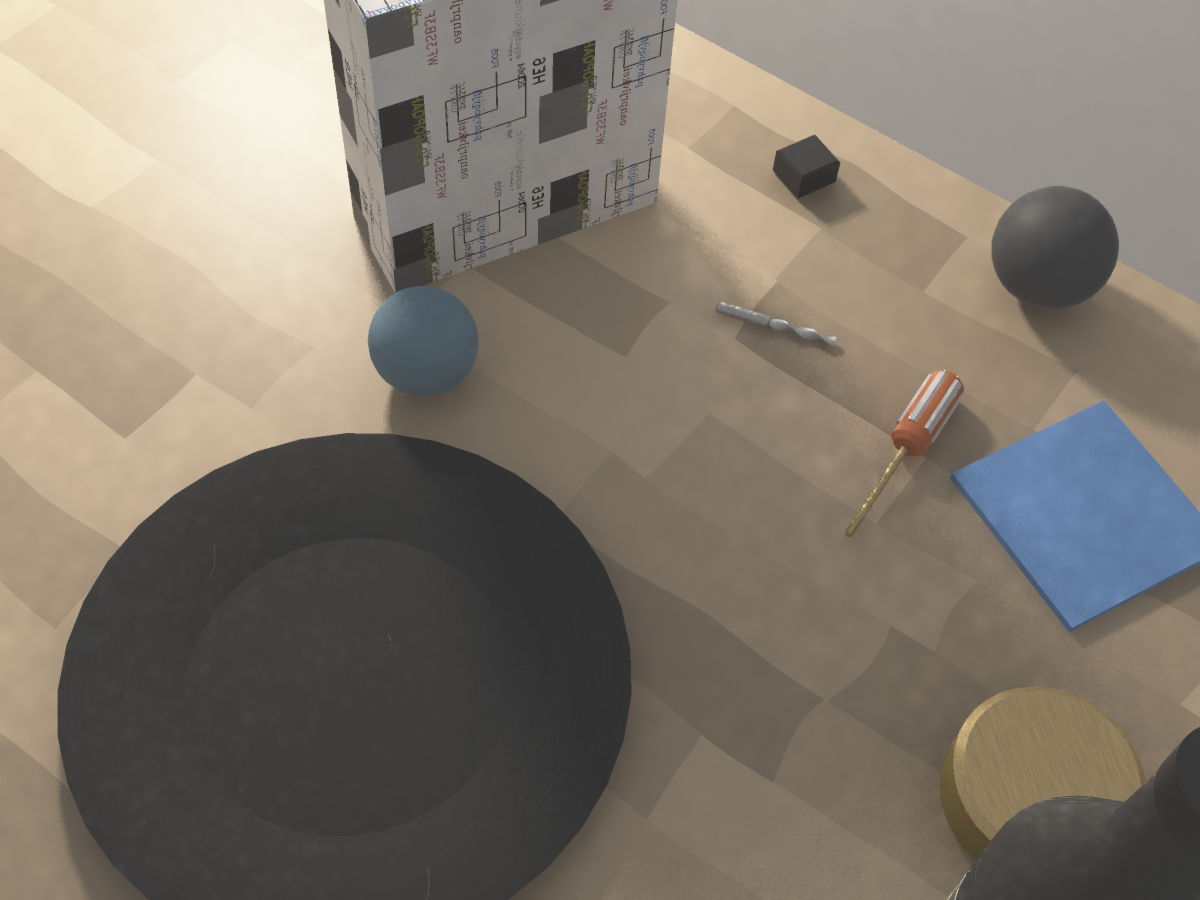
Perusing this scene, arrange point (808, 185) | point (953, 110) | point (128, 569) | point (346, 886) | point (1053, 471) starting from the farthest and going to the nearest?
1. point (953, 110)
2. point (808, 185)
3. point (1053, 471)
4. point (128, 569)
5. point (346, 886)

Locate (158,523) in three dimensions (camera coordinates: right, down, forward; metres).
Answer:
(-0.214, 0.036, 0.757)

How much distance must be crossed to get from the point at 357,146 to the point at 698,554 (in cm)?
27.3

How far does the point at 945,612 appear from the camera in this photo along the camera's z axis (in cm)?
76.3

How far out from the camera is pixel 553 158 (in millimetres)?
826

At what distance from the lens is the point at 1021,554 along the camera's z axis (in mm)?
777

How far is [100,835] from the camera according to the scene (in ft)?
2.204

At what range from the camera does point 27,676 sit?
726 mm

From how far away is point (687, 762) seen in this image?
0.716 m

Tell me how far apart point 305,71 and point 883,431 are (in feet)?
1.359

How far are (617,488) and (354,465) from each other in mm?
133

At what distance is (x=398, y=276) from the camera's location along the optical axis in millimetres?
844

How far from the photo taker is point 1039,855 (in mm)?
478

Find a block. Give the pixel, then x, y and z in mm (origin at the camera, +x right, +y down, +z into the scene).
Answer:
[806, 166], at (118, -162, 894)

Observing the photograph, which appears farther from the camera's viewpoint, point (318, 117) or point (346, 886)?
point (318, 117)

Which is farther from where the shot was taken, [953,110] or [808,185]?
[953,110]

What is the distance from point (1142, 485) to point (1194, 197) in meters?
0.419

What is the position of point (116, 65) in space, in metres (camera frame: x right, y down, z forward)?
(-0.292, -0.232, 0.943)
